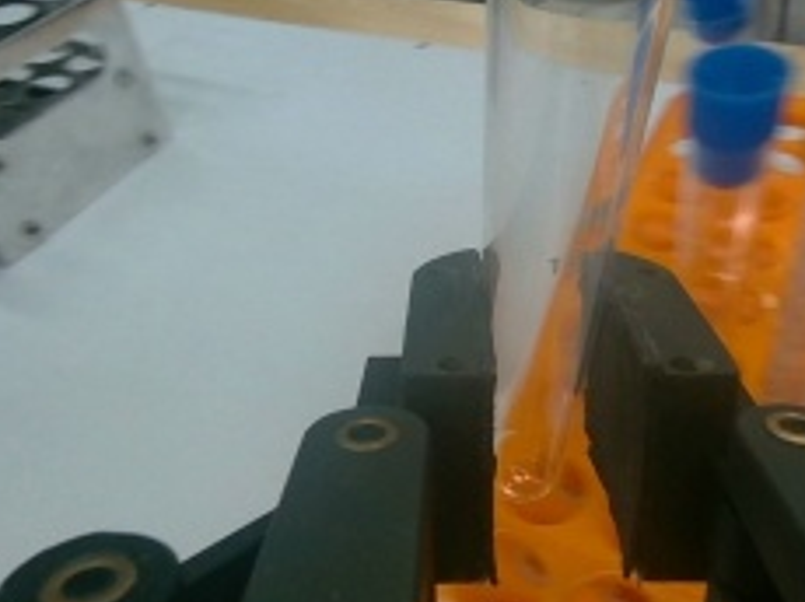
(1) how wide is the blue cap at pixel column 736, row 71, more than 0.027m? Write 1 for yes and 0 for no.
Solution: 0
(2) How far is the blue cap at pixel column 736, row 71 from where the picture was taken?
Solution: 0.120m
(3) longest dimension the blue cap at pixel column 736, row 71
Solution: 0.022m
